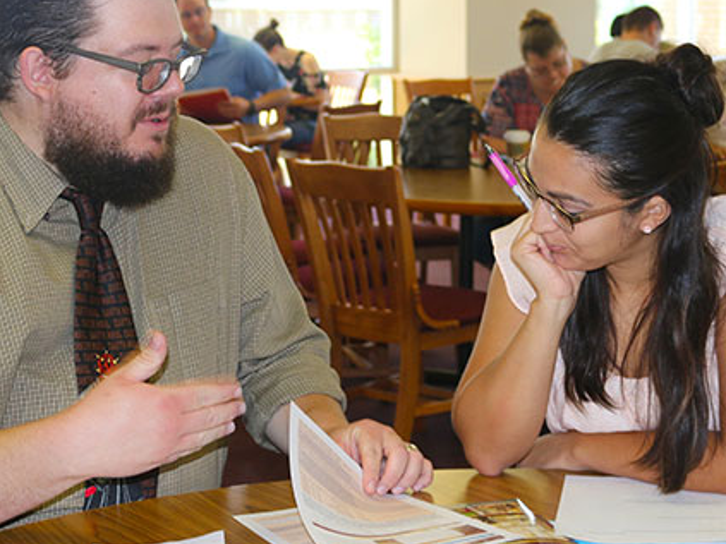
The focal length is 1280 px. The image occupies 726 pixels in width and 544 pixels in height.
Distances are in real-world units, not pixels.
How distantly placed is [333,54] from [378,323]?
6469mm

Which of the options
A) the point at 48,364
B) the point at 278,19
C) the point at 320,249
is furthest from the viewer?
the point at 278,19

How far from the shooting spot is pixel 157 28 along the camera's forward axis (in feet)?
5.49

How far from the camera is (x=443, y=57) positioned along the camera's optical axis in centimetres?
975

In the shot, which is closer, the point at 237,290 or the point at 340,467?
the point at 340,467

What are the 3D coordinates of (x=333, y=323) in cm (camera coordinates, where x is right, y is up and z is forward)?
(-9, -15, 383)

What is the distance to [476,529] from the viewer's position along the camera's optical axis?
4.61 feet

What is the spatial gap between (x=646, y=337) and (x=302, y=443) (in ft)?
2.06

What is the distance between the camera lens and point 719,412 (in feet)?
5.78

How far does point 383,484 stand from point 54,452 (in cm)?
40

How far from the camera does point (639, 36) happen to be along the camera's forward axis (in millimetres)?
7414

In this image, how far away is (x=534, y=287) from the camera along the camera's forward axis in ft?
5.80

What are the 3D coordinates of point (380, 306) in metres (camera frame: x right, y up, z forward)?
(0.05, -0.10, 3.72)

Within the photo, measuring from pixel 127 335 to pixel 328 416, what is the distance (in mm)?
299

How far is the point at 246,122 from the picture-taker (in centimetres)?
697

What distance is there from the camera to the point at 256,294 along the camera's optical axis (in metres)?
1.92

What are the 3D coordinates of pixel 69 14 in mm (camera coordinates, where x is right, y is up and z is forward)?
(-374, 328, 1635)

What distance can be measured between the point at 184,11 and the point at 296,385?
17.3 ft

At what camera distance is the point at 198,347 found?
5.89 feet

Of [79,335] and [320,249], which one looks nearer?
[79,335]

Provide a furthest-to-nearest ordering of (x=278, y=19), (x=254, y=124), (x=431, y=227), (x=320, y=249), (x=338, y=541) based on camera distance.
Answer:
(x=278, y=19), (x=254, y=124), (x=431, y=227), (x=320, y=249), (x=338, y=541)

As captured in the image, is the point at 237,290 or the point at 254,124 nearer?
the point at 237,290

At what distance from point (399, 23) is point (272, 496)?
28.8 ft
